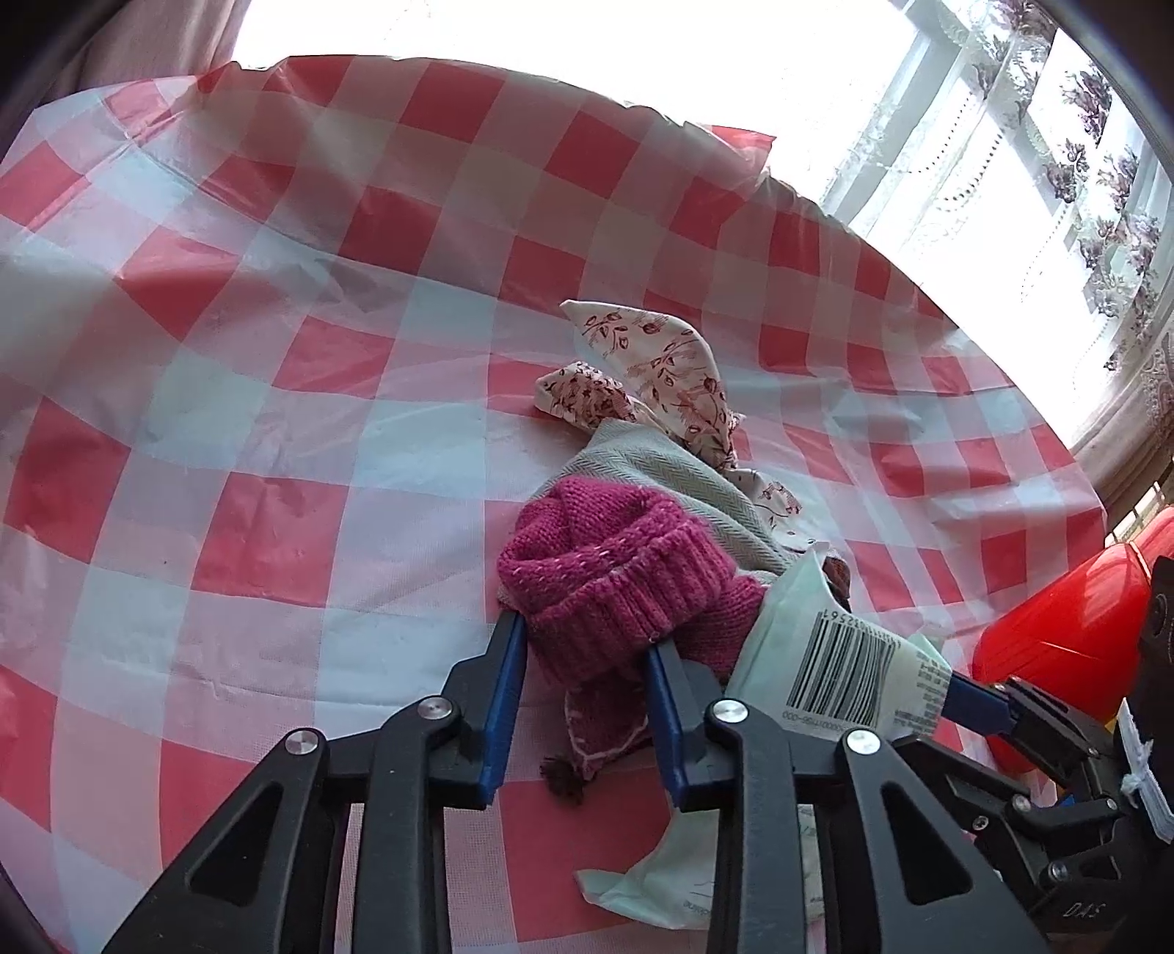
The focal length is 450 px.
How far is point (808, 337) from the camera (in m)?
0.357
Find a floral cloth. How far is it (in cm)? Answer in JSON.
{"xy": [658, 356], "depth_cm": 19.2}
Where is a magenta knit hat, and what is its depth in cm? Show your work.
Position in the image: (605, 568)
Endpoints: (527, 621), (682, 509)
Span in the image = √((682 − 527)² + (621 − 509)²) = 191 px
True span ≈ 5.0 cm
Distance = focal length × true span / span in the image = 450 × 5.0 / 191 = 11.8 cm
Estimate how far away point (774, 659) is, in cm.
10.2
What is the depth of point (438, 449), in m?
0.192
